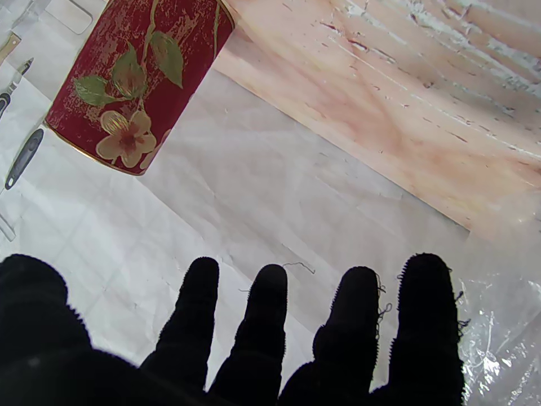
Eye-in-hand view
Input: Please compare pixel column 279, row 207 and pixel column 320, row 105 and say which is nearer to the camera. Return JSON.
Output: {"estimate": "pixel column 320, row 105"}
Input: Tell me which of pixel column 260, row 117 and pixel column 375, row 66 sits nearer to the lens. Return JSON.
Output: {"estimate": "pixel column 375, row 66"}
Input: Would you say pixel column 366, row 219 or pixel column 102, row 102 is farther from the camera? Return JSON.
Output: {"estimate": "pixel column 366, row 219"}
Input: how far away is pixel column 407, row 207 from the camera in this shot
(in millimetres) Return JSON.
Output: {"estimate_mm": 472}
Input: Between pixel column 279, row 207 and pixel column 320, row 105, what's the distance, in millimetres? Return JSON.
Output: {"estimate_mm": 180}
